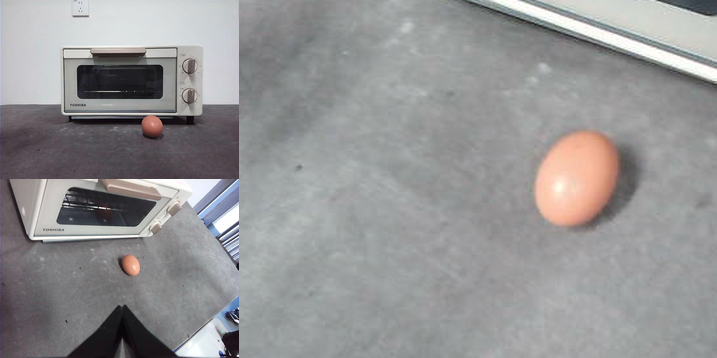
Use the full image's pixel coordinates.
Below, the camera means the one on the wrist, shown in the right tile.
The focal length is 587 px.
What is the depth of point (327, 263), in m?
0.387
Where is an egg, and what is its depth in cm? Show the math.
Pixel: (577, 178)
Edge pixels: (577, 132), (577, 225)
Apparent size = 225 - 132 = 93 px
True size: about 5.3 cm
Distance = focal length * true size / apparent size = 587 * 5.3 / 93 = 33.5 cm
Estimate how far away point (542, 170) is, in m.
0.334
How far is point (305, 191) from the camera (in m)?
0.416
